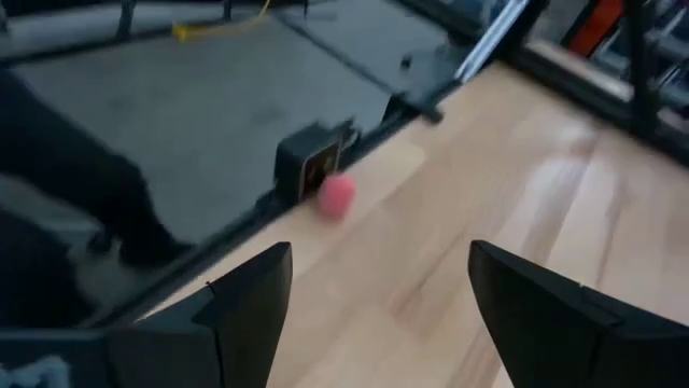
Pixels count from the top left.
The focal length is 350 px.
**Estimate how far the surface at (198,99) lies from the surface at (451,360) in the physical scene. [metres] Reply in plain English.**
The distance is about 1.59 meters.

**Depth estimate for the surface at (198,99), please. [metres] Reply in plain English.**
1.54 meters, roughly.

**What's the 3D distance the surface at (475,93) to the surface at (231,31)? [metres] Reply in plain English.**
My estimate is 1.89 meters.

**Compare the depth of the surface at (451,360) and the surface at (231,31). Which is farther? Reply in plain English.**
It would be the surface at (231,31).

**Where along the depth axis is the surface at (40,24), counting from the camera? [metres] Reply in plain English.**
It's about 1.60 meters away.

